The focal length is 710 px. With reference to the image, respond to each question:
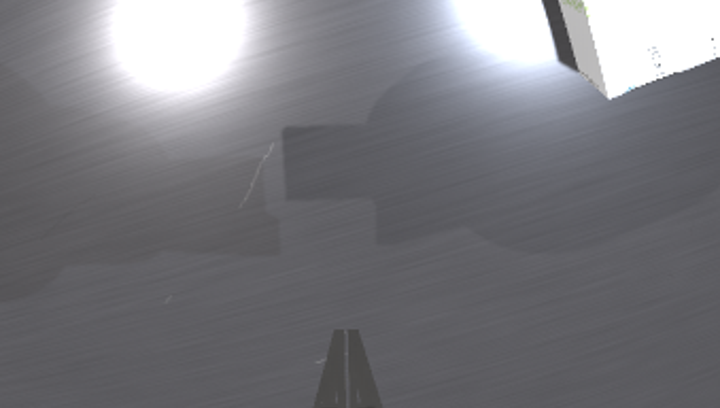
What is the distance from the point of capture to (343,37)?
7.12 inches

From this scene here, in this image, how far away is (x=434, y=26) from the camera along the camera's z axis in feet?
0.594

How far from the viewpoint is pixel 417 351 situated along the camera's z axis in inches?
8.99

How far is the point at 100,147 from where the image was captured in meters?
0.190

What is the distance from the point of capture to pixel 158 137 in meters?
0.190
